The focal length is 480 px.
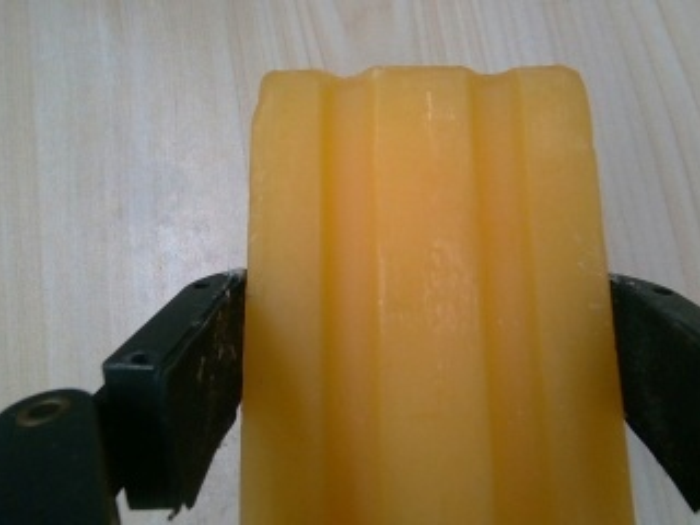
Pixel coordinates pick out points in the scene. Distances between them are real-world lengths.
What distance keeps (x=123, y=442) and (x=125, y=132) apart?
0.161 metres

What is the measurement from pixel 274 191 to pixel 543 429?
6.9cm

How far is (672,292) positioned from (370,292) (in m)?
0.055

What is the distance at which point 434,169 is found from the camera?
0.096 meters

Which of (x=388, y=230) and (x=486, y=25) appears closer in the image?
(x=388, y=230)

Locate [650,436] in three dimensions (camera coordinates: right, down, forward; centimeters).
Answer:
(5.1, 3.0, 7.8)

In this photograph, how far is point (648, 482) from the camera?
0.161m

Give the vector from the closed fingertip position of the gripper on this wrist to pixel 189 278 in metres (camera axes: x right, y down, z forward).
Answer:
(-0.076, 0.000, 0.072)

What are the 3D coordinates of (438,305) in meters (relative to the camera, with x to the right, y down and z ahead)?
(0.017, 0.008, 0.091)

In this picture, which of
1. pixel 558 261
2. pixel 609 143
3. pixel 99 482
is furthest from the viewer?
pixel 609 143

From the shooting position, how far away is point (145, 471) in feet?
0.228

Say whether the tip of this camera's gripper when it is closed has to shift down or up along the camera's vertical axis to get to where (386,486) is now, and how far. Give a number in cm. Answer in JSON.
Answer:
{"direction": "down", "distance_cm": 3.4}

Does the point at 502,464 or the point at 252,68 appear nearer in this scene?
the point at 502,464

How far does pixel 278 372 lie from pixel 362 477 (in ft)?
0.082

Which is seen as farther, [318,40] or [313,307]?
[318,40]

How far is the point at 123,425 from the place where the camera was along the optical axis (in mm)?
67

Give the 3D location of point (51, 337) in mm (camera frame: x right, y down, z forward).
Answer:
(-111, 28, 183)

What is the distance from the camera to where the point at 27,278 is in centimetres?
18.7

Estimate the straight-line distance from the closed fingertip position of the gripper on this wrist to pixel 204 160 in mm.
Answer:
118

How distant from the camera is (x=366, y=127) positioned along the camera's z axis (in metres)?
0.099

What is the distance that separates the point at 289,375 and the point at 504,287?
45mm

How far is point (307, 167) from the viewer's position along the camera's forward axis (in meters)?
0.100

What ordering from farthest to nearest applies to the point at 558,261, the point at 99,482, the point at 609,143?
the point at 609,143, the point at 558,261, the point at 99,482

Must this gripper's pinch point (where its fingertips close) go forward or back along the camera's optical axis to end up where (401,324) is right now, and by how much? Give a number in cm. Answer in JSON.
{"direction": "back", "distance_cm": 2.1}

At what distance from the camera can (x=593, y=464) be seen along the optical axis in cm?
7.2

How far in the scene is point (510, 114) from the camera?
0.099 m

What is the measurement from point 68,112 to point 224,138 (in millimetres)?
66
